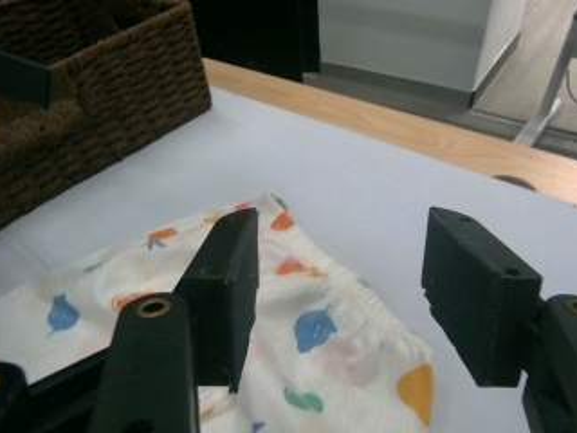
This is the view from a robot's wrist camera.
<question>Which object has the greater depth, the spot at pixel 325,125 or the spot at pixel 240,314?</question>
<answer>The spot at pixel 325,125, by depth.</answer>
<question>Depth reading at the spot at pixel 36,125?</question>
<answer>I'd estimate 14.1 inches.</answer>
<question>What's the as-the-crow-flies distance from the spot at pixel 110,195 to the spot at pixel 118,329?</question>
<answer>Straight line: 13.9 inches.</answer>
<question>Which one's further back, the spot at pixel 240,94 or the spot at pixel 118,329?</question>
<answer>The spot at pixel 240,94, it's more distant.</answer>
<question>Depth-wise, the spot at pixel 110,195 or the spot at pixel 559,29: which comes first?</question>
<answer>Should be the spot at pixel 110,195.</answer>
